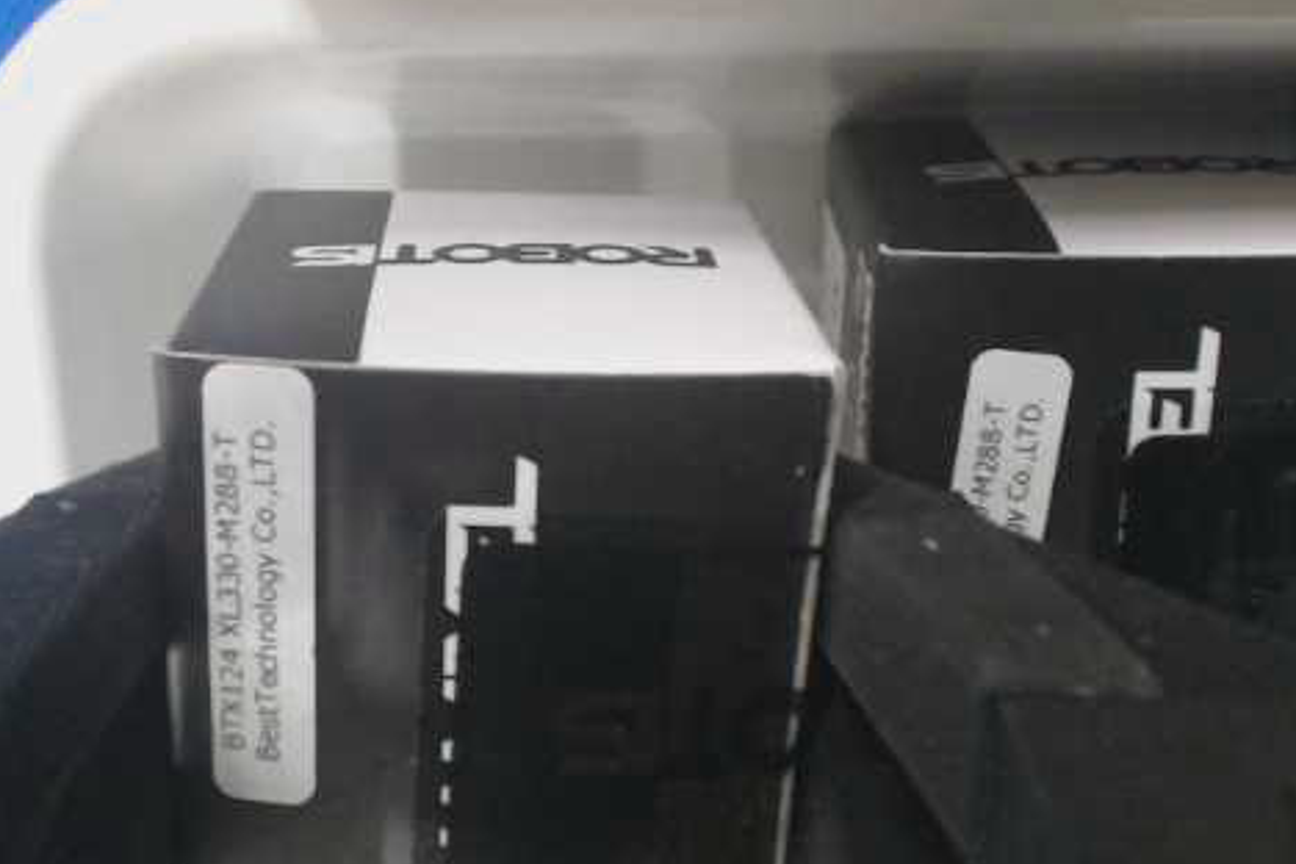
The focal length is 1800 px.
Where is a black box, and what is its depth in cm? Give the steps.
Position in the image: (497, 441)
Opposite edges: (178, 592), (809, 600)
Size in the image = sqrt((809 - 178)**2 + (600 - 592)**2) = 631 px
Actual size ~ 4.3 cm
Distance from the camera = focal length * actual size / size in the image = 1800 * 4.3 / 631 = 12.3 cm
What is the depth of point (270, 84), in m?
0.175
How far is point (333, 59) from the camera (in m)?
0.170
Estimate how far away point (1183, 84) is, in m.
0.174
